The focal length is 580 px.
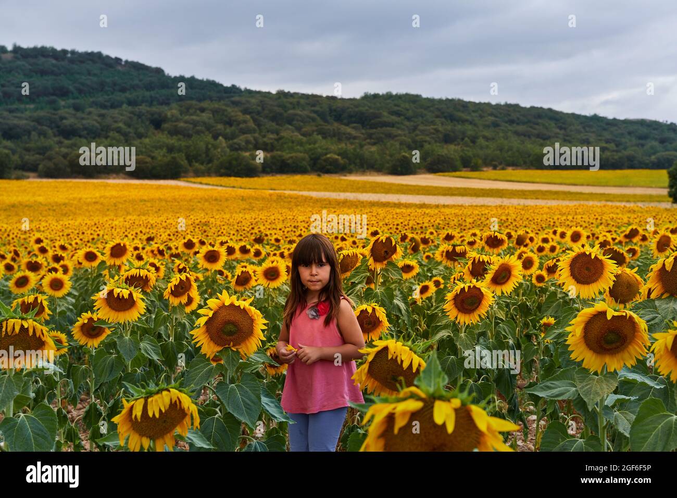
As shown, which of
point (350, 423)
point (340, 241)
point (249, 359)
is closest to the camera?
point (249, 359)

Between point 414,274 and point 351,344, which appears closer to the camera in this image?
point 351,344

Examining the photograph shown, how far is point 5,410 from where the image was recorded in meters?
2.91

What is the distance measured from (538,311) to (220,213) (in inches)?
824

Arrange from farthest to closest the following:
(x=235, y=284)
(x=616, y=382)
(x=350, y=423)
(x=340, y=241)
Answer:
(x=340, y=241) > (x=235, y=284) > (x=350, y=423) > (x=616, y=382)

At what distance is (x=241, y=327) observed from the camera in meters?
3.12

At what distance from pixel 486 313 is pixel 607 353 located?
2.02m

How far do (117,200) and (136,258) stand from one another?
2715 centimetres

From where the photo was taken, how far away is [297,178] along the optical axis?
196 feet

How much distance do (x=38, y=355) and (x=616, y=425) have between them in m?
2.90

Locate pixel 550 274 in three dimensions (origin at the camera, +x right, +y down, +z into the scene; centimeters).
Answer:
(223, 27, 613)

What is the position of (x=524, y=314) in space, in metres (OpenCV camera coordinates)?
(2.03, 0.72, 6.39)

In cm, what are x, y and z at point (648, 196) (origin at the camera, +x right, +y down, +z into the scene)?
(2372, -404, 4459)

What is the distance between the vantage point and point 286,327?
3551 mm

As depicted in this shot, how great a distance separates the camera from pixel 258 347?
11.3ft

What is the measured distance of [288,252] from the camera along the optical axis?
7.62 meters

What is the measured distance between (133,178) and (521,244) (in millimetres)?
59746

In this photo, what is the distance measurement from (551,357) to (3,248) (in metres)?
9.53

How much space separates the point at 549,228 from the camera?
15.4 metres

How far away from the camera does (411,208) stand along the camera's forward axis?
29.4 meters

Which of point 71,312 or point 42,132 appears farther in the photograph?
point 42,132

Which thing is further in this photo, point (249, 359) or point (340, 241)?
point (340, 241)

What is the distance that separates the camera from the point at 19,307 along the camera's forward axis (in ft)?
12.7
